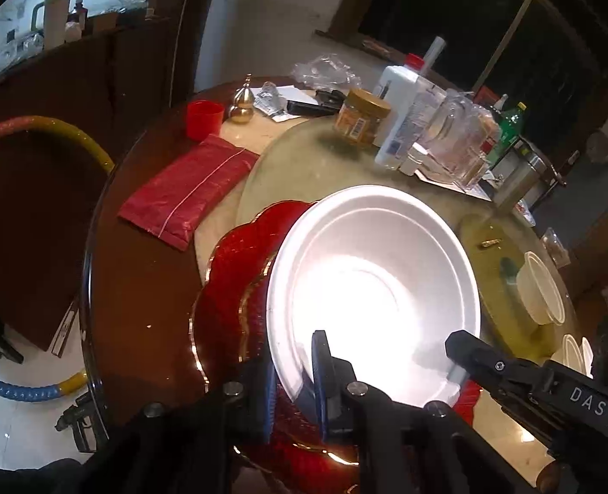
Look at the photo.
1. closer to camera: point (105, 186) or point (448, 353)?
point (448, 353)
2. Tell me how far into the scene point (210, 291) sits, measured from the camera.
around 0.124 meters
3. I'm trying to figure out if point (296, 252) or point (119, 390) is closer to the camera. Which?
point (296, 252)
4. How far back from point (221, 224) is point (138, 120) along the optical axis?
around 0.739 meters
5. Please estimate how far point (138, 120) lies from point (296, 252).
around 1.331 meters
